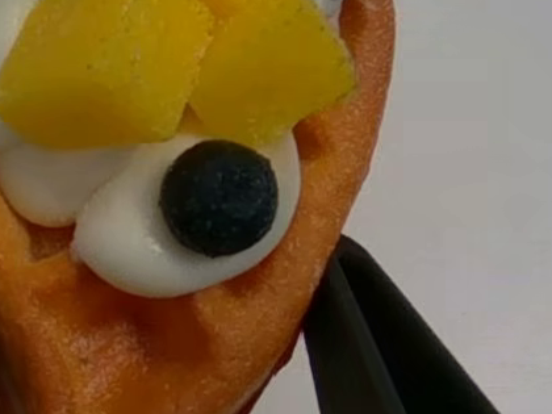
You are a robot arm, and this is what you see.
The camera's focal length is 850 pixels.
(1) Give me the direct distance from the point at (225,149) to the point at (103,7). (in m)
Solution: 0.022 m
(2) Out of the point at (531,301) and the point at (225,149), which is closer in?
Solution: The point at (225,149)
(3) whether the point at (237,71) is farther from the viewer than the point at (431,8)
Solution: No
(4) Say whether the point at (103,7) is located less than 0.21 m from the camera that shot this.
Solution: Yes
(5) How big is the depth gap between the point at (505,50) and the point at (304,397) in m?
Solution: 0.040 m
